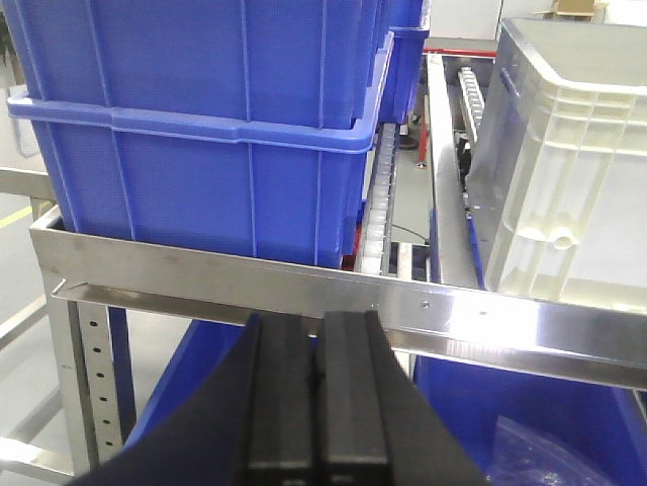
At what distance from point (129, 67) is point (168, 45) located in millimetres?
45

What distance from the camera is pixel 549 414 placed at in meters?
0.949

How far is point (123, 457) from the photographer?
0.067 metres

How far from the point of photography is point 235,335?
1.141 m

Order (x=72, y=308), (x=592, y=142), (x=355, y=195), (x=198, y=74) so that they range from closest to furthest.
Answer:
(x=592, y=142) → (x=198, y=74) → (x=355, y=195) → (x=72, y=308)

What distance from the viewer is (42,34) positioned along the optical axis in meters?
0.449

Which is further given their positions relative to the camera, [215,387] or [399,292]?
[399,292]

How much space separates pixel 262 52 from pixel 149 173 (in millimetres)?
170

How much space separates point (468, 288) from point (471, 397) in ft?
1.961

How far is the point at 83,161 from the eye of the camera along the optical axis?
0.503 meters

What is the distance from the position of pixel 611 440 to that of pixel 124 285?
0.807m

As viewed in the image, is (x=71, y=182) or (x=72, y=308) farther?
(x=72, y=308)

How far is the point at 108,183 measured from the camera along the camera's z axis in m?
0.513

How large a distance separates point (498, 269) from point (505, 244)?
0.030 meters

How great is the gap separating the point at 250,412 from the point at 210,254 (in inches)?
18.03

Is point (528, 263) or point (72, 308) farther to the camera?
point (72, 308)

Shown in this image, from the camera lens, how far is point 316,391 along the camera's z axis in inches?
3.65

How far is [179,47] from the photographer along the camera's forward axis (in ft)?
1.421

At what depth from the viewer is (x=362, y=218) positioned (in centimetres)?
66.9

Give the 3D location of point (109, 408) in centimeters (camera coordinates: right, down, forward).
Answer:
(-33.2, 31.0, 84.7)

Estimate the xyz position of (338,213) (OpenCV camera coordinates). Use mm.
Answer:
(29, -9, 489)

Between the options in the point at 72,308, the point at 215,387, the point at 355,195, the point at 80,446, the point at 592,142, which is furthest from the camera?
the point at 80,446

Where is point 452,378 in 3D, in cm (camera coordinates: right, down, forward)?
(29.4, 31.7, 103.0)
